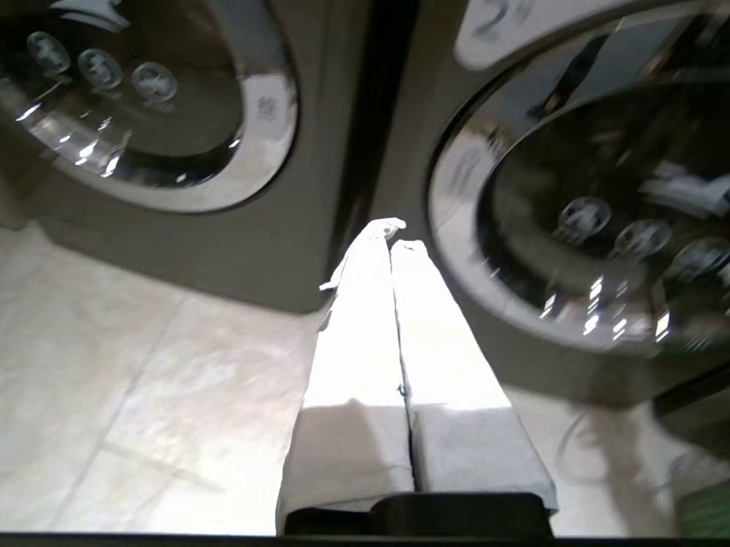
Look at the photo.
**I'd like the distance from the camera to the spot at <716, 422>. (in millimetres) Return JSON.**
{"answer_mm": 1010}

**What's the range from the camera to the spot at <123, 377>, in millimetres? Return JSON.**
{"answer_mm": 1018}

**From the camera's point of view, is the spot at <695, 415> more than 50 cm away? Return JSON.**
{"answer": true}

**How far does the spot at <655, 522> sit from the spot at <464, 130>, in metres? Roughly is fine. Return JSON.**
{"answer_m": 0.93}

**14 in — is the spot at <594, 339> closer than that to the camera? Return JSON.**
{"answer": false}

